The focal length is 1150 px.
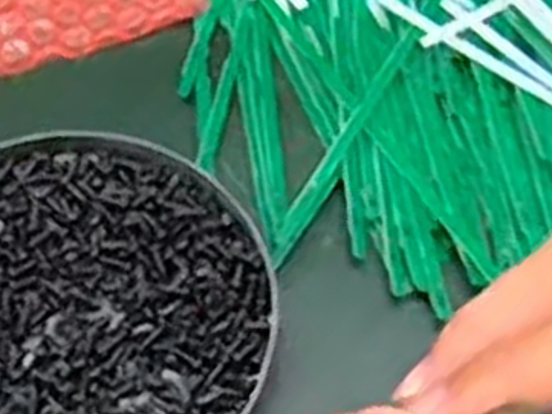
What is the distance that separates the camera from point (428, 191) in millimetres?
340

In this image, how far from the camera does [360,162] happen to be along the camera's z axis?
1.138 feet

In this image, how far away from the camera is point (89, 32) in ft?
1.232

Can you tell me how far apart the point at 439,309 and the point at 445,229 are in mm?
24

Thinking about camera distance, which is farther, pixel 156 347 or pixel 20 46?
pixel 20 46

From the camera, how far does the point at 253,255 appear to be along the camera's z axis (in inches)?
12.23

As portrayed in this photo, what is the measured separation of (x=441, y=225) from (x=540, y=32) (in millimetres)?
77

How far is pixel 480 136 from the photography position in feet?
1.161

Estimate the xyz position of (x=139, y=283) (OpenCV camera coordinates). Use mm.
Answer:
(-37, 21, 309)

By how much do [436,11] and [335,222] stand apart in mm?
83

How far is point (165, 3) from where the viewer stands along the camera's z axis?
38.1 centimetres

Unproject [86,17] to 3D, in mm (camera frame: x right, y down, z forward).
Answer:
(-63, -63, 379)

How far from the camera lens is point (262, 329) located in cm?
30.3

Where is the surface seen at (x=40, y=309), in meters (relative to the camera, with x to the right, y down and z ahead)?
(-0.063, 0.028, 0.306)

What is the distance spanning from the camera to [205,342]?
0.302m

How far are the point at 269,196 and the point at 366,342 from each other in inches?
2.09

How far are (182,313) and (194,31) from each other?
112mm

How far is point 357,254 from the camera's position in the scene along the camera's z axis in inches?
13.03

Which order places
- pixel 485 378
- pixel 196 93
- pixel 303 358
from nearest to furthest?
pixel 485 378
pixel 303 358
pixel 196 93

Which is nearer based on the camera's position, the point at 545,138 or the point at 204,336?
the point at 204,336

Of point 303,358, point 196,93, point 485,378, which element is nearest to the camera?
point 485,378

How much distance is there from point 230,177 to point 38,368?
88 mm

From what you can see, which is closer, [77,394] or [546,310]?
[546,310]
